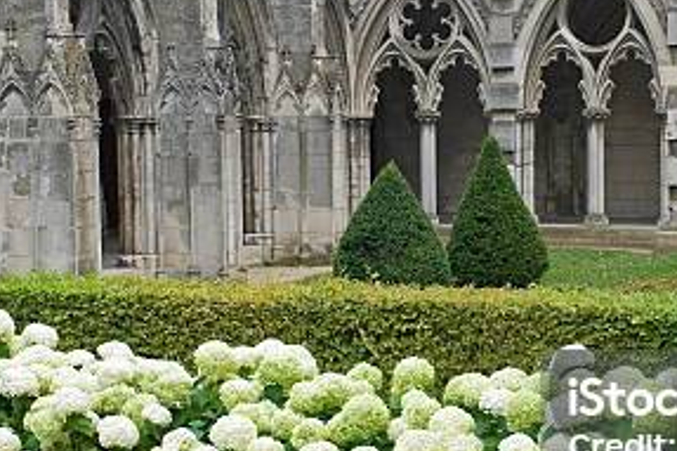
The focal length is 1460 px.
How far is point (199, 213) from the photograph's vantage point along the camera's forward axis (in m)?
16.1

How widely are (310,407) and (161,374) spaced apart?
717 millimetres

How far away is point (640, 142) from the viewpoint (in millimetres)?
23589

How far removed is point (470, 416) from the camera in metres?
4.74

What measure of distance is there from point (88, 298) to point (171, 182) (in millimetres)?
6658

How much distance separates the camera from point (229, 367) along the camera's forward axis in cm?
561

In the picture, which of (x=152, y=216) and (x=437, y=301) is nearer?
(x=437, y=301)

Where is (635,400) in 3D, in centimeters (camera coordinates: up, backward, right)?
(-49, -406, 83)

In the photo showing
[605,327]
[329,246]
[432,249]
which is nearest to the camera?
[605,327]

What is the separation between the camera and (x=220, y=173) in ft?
53.1

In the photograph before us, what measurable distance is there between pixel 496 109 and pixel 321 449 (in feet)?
53.9

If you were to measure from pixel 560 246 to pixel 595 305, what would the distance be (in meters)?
11.8

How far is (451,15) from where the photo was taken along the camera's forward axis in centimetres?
2127

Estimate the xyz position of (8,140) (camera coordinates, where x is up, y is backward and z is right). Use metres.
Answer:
(0.77, -13.57, -3.02)

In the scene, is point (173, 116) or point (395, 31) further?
point (395, 31)

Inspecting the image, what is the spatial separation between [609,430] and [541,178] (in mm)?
19774

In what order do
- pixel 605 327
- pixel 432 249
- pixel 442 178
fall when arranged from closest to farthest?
pixel 605 327
pixel 432 249
pixel 442 178

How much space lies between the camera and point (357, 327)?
914 cm

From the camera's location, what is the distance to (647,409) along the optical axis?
4030 mm

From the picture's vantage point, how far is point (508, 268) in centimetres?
1280

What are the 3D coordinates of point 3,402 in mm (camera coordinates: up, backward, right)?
(-669, -5579, -1263)

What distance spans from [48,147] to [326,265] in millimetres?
6299

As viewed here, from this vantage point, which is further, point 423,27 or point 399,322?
point 423,27
